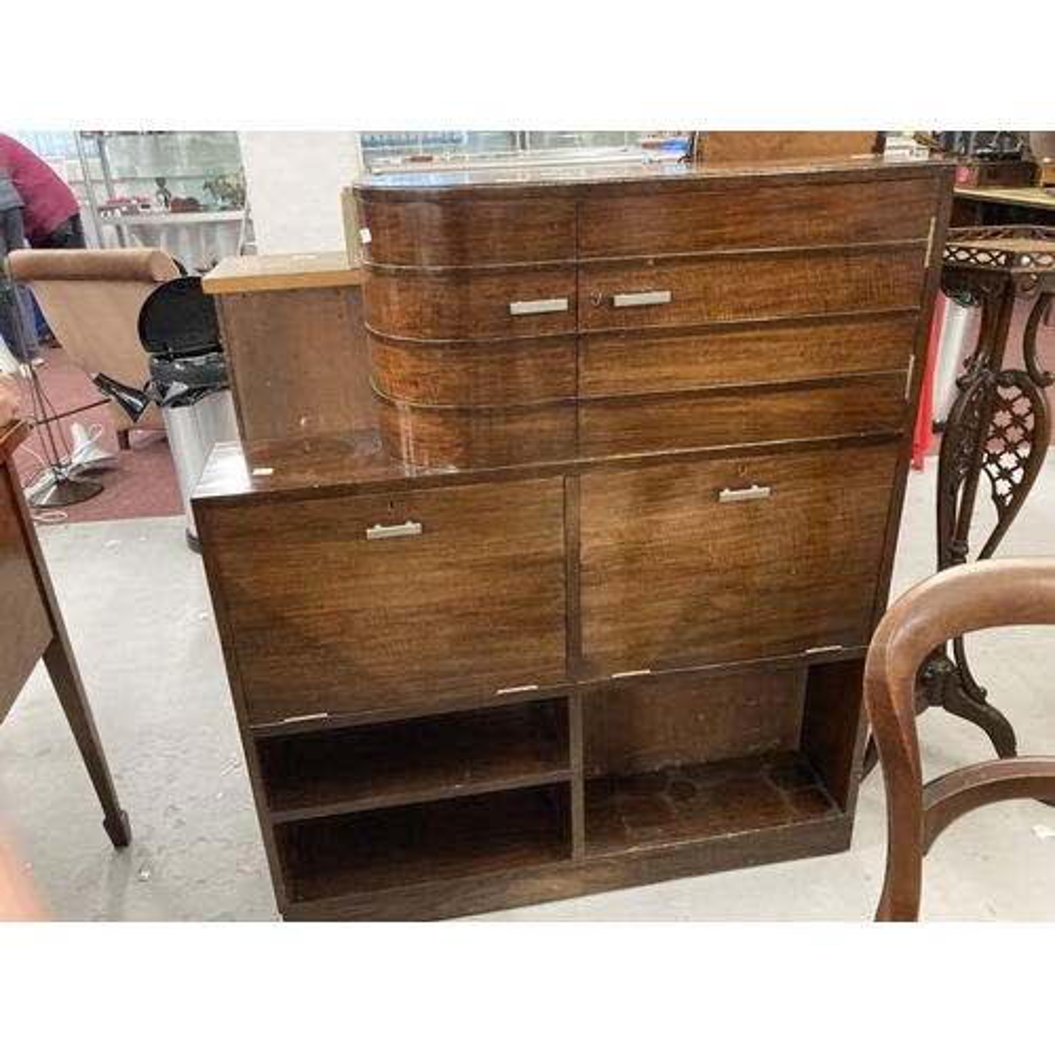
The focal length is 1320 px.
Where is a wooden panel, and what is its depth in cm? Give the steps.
Position in the image: (600, 866)
Opposite edges: (283, 912), (849, 819)
Apparent size = √((849 − 283)² + (912 − 819)²) = 574 px
Real size ≈ 100.1 cm
Distance from the camera = focal length × real size / apparent size = 1320 × 100.1 / 574 = 230.2 cm
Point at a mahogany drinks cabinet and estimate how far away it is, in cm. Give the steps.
Position in the image: (581, 532)
Opposite edges: (315, 918), (853, 159)
Apparent size = √((853 − 315)² + (918 − 159)²) = 930 px
Real size ≈ 143.6 cm
Distance from the camera = focal length × real size / apparent size = 1320 × 143.6 / 930 = 203.8 cm
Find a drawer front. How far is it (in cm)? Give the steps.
Position in the image: (391, 598)
Opposite edges: (226, 615), (564, 581)
Apparent size = √((564 − 226)² + (615 − 581)²) = 340 px
Real size ≈ 51.9 cm
Distance from the camera = focal length × real size / apparent size = 1320 × 51.9 / 340 = 201.5 cm
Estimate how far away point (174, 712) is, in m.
2.835
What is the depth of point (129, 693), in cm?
290.7
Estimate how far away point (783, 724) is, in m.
2.517
